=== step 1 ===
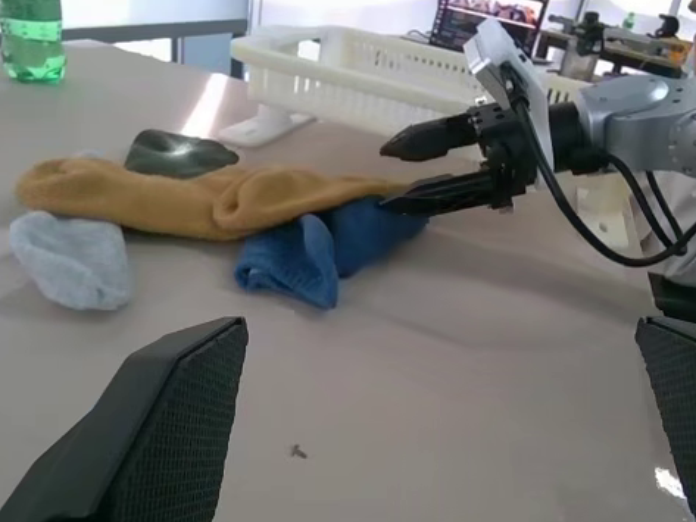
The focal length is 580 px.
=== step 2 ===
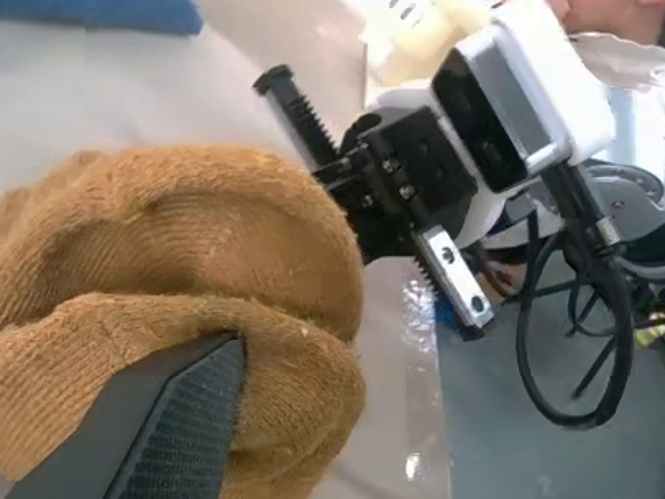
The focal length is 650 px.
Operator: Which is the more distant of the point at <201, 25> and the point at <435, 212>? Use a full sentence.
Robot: Of the point at <201, 25> and the point at <435, 212>, the more remote from the camera is the point at <201, 25>.
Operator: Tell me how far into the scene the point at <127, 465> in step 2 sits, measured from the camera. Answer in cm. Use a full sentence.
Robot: The range from the camera to the point at <127, 465> in step 2 is 6.5 centimeters.
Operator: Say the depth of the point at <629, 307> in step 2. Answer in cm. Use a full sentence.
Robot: The camera depth at the point at <629, 307> in step 2 is 18.7 centimeters.
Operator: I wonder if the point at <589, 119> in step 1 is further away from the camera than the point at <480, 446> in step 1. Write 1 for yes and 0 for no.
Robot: 1
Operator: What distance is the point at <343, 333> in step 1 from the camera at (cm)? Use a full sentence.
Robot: Measured from the camera, the point at <343, 333> in step 1 is 32.3 centimeters away.
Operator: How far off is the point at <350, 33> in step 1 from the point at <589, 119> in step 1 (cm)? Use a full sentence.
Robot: The point at <589, 119> in step 1 and the point at <350, 33> in step 1 sit about 42.5 centimeters from each other.
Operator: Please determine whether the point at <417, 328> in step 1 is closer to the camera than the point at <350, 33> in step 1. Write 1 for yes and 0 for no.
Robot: 1
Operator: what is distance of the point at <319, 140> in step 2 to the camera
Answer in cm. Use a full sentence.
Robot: The point at <319, 140> in step 2 sits 23.7 centimeters from the camera.
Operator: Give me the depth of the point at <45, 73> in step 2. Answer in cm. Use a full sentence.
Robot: The distance from the camera to the point at <45, 73> in step 2 comes out to 23.8 centimeters.
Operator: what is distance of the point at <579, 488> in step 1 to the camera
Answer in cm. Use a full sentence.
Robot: The point at <579, 488> in step 1 lies at roughly 24.1 centimeters from the camera.
